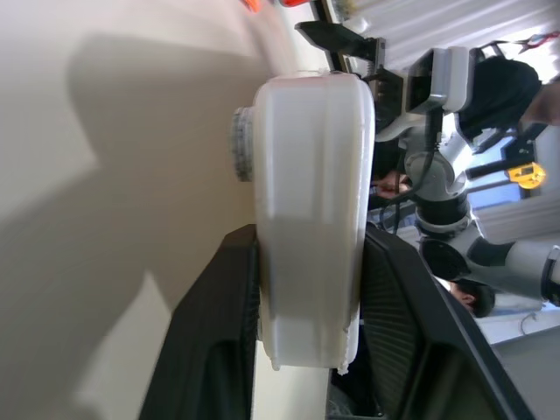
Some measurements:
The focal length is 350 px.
Looking through the camera, the spot at pixel x=269, y=145 is about 8 centimeters away.
The camera is separated from the spot at pixel x=426, y=295 by 6 centimeters.
The Euclidean distance from the spot at pixel x=363, y=230 to the spot at pixel x=269, y=145 measures 3 centimeters.
A string stretched from the spot at pixel x=259, y=282 to the spot at pixel x=325, y=80 would measure 5 centimeters.
From the lens, the spot at pixel x=325, y=80 is about 8 centimeters away.
Looking through the camera, the spot at pixel x=302, y=165 is about 8 centimeters away.
